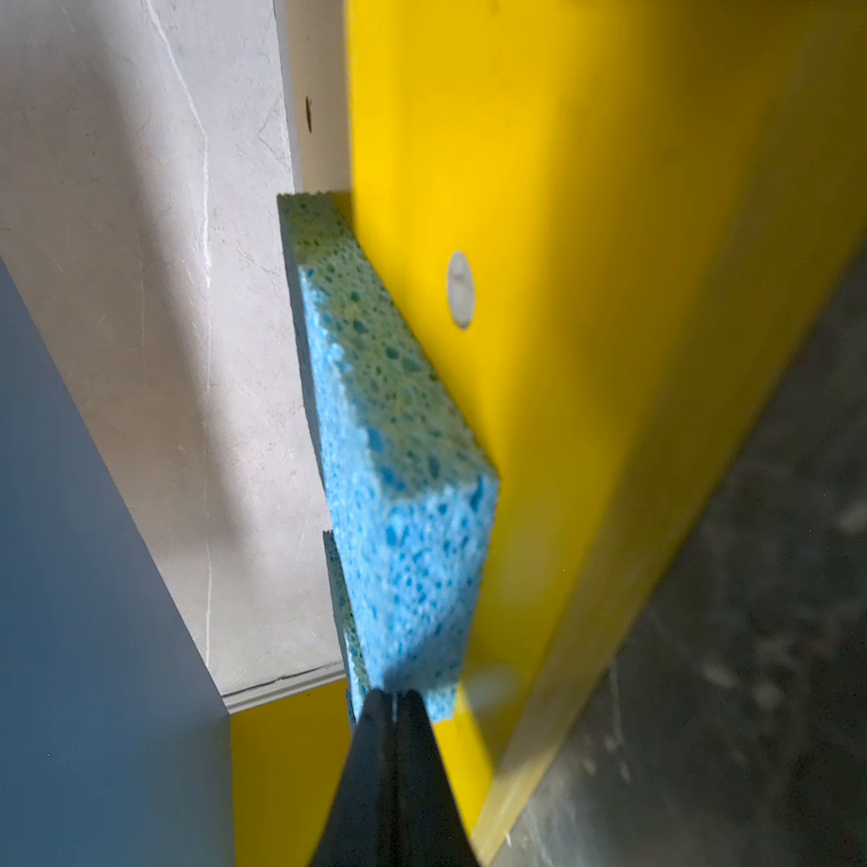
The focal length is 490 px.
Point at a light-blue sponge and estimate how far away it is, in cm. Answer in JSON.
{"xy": [403, 464], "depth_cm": 6.6}
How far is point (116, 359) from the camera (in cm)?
41.5
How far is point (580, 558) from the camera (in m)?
0.05
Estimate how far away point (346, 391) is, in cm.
7.8
